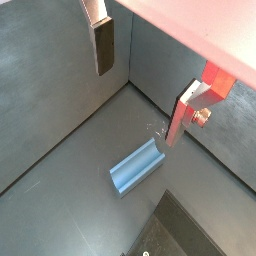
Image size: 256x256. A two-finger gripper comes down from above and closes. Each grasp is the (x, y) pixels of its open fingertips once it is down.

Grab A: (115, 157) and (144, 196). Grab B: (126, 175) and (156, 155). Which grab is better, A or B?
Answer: A

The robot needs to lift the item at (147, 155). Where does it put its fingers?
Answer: [[128, 153], [146, 185]]

